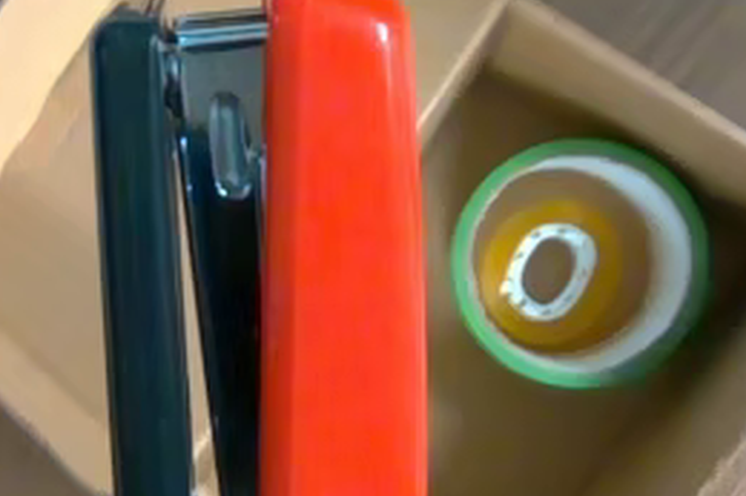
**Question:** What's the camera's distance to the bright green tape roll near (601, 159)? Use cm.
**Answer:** 33.9cm.

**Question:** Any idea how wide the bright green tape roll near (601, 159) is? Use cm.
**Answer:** 9.0cm.

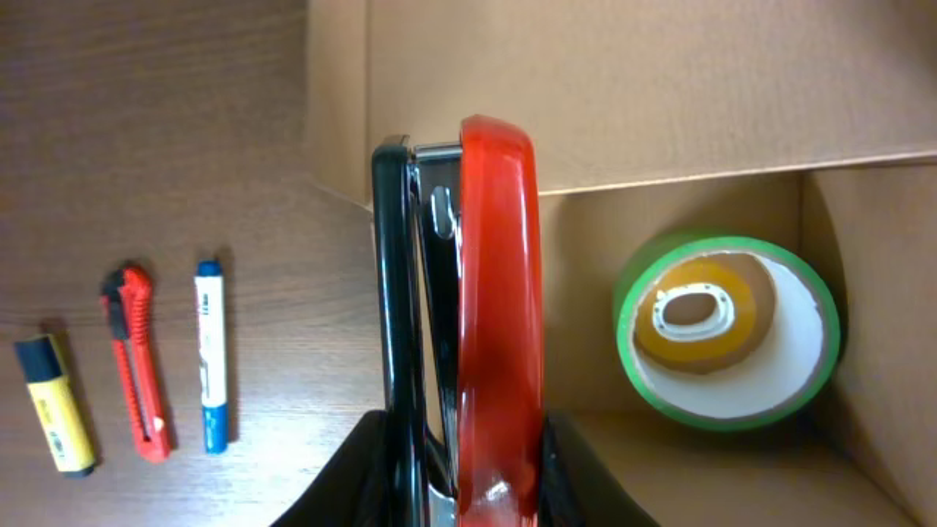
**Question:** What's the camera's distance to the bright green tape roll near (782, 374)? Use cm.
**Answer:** 21.6cm.

